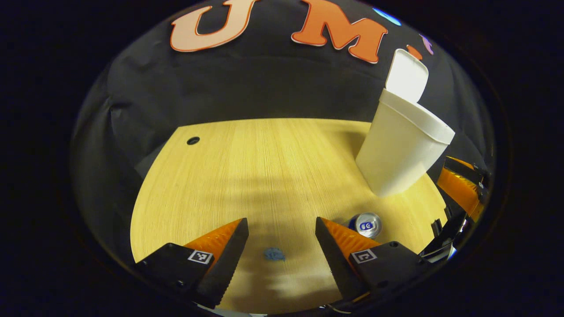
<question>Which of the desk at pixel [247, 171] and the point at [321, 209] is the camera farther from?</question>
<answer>Farther: the desk at pixel [247, 171]</answer>
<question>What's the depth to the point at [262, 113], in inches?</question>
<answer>Around 19.4 in.</answer>
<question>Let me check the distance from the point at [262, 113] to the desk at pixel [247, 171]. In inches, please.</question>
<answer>Looks like 10.8 in.</answer>
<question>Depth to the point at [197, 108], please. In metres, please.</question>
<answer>That's 0.404 m.</answer>
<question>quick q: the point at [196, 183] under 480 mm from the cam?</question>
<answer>yes</answer>
